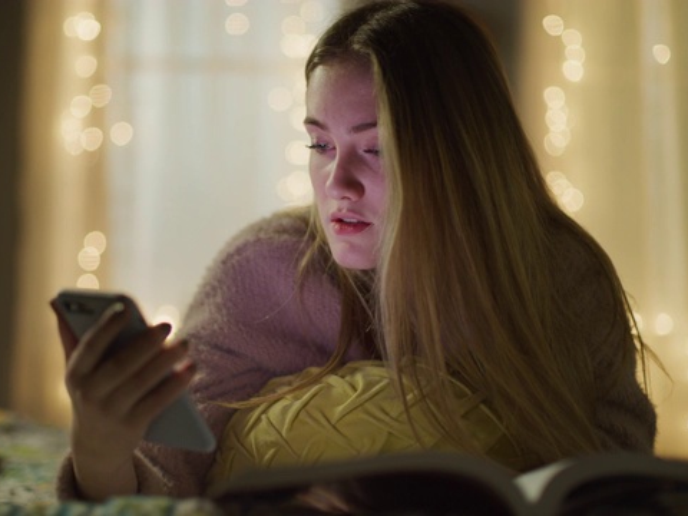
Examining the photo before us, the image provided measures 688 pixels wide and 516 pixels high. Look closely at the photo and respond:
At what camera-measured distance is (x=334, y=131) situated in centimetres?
109

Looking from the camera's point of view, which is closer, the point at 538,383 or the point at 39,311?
the point at 538,383

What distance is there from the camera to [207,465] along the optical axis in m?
1.07

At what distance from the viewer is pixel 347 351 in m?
1.19

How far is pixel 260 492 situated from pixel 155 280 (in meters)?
2.21

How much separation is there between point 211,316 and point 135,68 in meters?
1.81

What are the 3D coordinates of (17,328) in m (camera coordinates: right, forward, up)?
(-1.09, 2.77, -0.24)

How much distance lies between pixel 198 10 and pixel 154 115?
38 cm

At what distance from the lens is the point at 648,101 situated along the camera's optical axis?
2.80 metres

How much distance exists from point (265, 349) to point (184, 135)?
69.1 inches

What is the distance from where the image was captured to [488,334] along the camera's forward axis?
1051 millimetres

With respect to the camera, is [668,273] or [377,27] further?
[668,273]

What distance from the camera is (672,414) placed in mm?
2779

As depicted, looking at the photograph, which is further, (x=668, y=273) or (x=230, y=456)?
(x=668, y=273)

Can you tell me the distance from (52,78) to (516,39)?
61.8 inches

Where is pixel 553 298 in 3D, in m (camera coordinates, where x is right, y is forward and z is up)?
(0.27, 1.11, -0.05)

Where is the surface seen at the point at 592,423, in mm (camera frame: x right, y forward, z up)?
(301, 1038, -201)

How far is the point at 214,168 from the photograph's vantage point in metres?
2.79

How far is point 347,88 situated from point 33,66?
80.6 inches

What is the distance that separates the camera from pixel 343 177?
108 cm

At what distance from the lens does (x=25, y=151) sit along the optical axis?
279 centimetres
